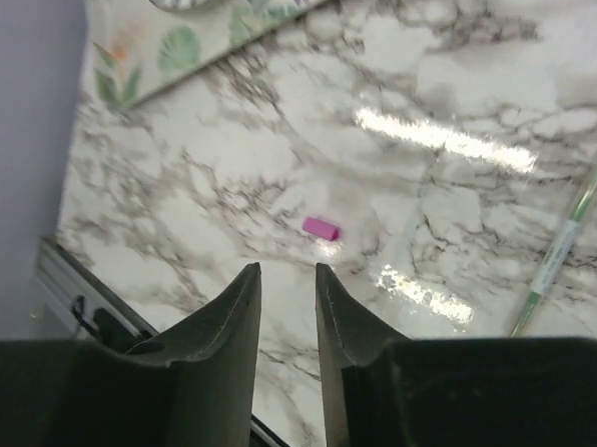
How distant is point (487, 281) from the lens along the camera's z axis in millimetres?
263

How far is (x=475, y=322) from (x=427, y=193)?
96mm

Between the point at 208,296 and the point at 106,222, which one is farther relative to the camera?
the point at 106,222

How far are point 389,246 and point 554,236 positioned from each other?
10.9 centimetres

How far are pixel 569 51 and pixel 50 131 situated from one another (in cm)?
63.4

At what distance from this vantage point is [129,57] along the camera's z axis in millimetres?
477

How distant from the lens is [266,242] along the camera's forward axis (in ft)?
1.217

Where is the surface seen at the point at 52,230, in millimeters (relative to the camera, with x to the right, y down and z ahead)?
(-399, 11, 639)

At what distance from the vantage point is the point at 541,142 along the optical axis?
0.242 m

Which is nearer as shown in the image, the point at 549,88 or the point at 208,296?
the point at 549,88

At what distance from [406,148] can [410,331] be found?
0.138 meters

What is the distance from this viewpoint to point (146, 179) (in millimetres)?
475

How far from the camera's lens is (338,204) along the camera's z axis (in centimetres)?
32.6

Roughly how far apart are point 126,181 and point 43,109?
0.195m

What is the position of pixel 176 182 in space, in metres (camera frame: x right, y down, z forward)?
(-0.136, -0.046, 0.443)

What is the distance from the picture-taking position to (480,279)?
0.870 feet

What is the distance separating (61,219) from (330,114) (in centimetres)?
48.3

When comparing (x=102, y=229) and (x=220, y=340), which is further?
(x=102, y=229)

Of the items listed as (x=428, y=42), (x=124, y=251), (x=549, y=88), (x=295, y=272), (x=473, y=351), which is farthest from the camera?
(x=124, y=251)

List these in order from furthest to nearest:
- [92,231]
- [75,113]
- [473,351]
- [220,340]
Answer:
[75,113] → [92,231] → [220,340] → [473,351]

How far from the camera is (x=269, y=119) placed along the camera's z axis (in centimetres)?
36.4

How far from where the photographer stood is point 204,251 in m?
0.421

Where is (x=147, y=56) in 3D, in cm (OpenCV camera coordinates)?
(-17.6, -19.5, 45.7)
